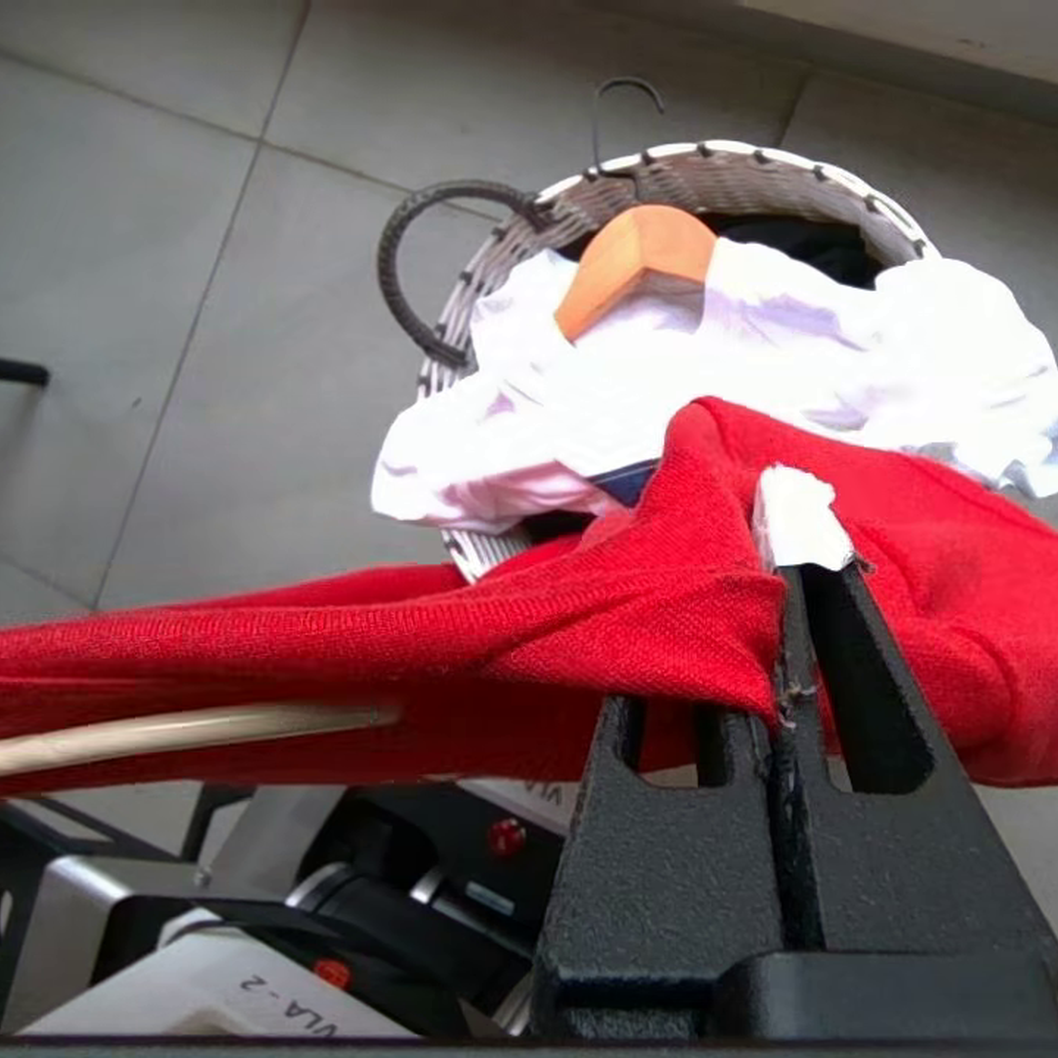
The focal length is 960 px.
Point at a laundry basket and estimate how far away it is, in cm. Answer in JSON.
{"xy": [733, 178], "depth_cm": 63.0}
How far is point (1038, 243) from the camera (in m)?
0.88
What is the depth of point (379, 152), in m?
1.09
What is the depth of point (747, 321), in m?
0.60
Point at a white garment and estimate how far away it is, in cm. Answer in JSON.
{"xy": [904, 365], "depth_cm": 54.6}
